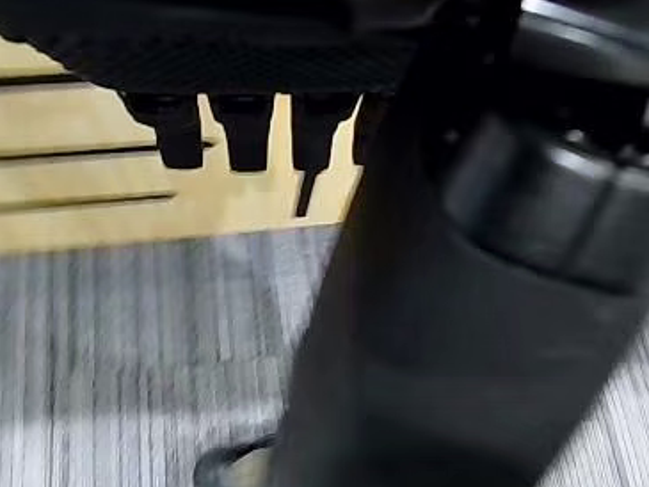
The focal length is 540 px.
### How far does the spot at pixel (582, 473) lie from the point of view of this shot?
65.7 centimetres.

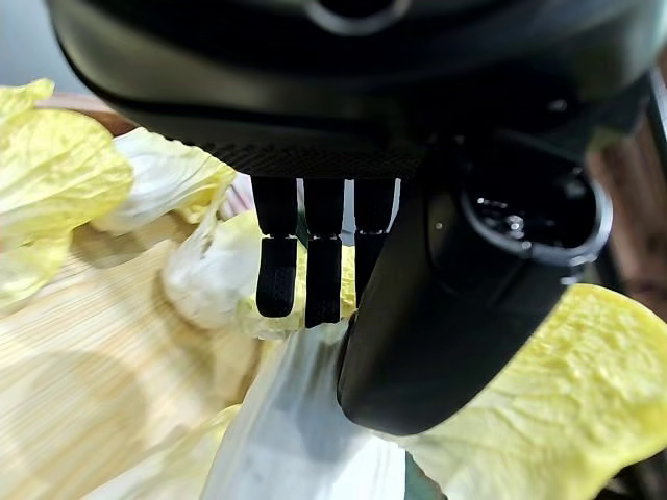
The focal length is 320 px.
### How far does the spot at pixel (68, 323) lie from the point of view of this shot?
22.1 centimetres.

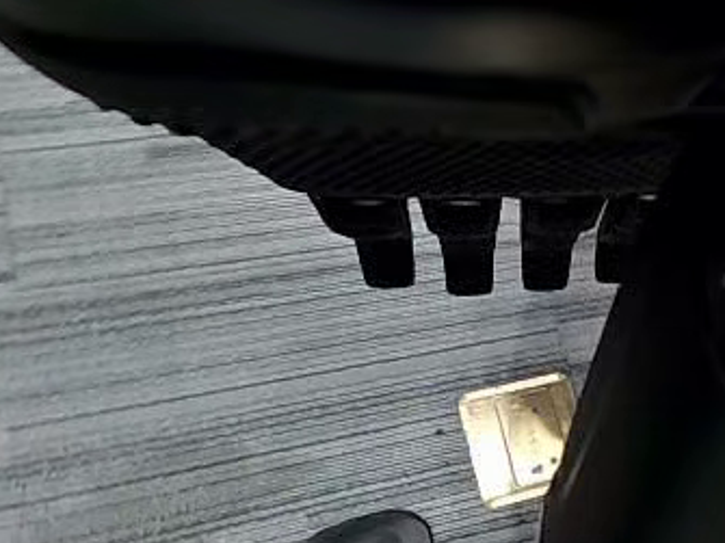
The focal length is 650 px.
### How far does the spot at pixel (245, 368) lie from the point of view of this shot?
64.6 centimetres.

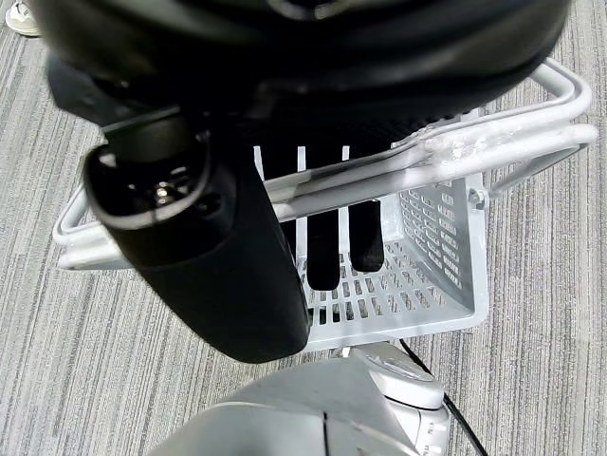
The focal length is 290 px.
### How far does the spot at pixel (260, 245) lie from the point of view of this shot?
7.0 centimetres.

